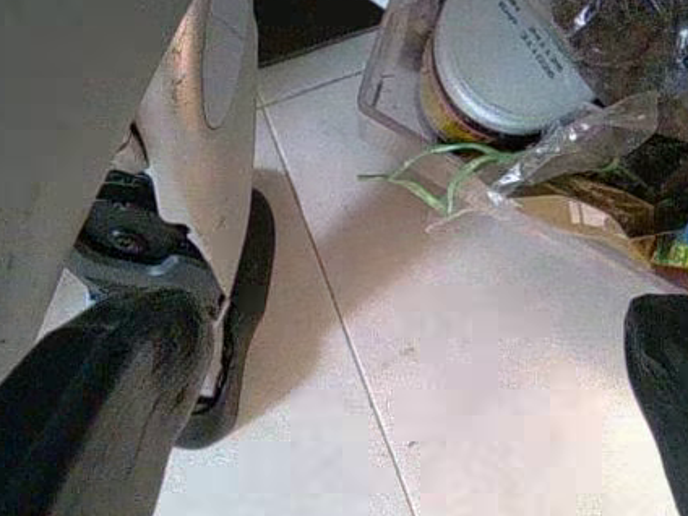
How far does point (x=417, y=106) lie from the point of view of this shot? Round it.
About 52 cm
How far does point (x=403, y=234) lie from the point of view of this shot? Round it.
About 56 cm
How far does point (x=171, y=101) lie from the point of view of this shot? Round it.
About 23 cm
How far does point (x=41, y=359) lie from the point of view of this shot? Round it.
About 8 cm
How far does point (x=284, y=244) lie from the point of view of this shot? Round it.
About 57 cm
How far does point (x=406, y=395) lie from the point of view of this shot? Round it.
About 55 cm
